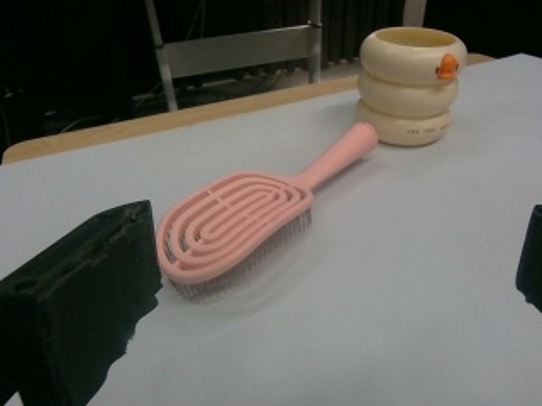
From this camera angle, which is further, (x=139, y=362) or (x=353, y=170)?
(x=353, y=170)

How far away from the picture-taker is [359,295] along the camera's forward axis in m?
0.230

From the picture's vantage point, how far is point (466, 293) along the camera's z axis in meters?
0.225

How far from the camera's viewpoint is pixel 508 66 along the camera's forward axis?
558 mm

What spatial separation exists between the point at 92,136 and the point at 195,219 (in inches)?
11.51

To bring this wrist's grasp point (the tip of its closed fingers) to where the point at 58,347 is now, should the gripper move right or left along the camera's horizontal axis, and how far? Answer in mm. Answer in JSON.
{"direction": "left", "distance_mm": 54}

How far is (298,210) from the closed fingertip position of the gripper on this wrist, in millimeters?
136

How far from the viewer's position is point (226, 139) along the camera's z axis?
0.404m

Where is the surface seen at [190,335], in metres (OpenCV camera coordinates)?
(-0.046, 0.077, 0.216)

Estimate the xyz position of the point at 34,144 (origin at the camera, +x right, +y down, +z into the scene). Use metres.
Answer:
(-0.280, -0.070, 0.461)

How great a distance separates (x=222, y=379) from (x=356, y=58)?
259.0cm

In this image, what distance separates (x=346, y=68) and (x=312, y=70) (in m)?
0.600

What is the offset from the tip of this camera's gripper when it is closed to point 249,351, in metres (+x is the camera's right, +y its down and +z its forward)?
(-0.031, 0.075, 0.094)

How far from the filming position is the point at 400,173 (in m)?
0.336

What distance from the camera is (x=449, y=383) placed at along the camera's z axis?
18.2 cm

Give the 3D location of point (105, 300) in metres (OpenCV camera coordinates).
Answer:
(-0.031, 0.018, 0.072)

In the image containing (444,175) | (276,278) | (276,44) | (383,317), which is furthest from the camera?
(276,44)

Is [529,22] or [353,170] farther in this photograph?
[529,22]

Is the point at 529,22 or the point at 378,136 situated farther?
the point at 529,22

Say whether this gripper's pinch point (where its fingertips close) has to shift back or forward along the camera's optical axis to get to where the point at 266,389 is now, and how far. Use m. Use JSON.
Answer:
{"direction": "forward", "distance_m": 0.076}

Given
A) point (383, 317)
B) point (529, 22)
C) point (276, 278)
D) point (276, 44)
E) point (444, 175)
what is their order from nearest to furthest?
point (383, 317) < point (276, 278) < point (444, 175) < point (529, 22) < point (276, 44)

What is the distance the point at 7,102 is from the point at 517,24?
5.379 feet

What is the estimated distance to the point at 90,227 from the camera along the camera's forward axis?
7.9 centimetres

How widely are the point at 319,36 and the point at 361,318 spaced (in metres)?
1.815

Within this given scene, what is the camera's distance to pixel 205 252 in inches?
8.93

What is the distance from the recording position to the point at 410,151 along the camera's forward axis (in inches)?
14.44

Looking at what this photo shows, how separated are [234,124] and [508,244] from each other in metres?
0.306
